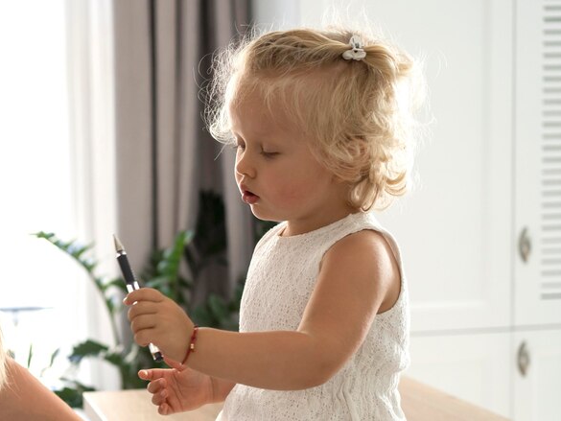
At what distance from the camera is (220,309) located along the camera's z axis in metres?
3.36

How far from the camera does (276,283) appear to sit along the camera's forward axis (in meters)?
1.28

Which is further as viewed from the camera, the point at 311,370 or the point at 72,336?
the point at 72,336

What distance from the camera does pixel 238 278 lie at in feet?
11.7

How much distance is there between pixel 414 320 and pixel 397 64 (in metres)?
1.86

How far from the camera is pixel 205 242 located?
3571 mm

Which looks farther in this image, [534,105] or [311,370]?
[534,105]

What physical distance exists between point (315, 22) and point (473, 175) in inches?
26.7

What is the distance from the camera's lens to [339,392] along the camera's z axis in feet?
3.96

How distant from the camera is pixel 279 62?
4.00 ft

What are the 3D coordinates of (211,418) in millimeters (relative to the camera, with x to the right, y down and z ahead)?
(-109, 328, 1591)

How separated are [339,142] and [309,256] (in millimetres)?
148

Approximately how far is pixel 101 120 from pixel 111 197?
0.27m

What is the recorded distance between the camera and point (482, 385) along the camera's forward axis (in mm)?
3164

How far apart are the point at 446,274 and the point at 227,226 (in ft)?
2.69

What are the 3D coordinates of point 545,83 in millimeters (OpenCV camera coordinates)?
(827, -396, 3148)

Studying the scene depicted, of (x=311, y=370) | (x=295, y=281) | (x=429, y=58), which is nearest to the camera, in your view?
(x=311, y=370)

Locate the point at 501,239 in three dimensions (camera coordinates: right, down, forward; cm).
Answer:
(68, 9, 312)

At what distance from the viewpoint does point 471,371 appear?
3.14 m

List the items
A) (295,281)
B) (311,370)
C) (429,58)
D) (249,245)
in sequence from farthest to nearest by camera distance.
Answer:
(249,245), (429,58), (295,281), (311,370)

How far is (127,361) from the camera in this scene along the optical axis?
3.33m

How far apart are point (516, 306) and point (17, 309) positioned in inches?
65.8

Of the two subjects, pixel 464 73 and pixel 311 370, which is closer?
pixel 311 370
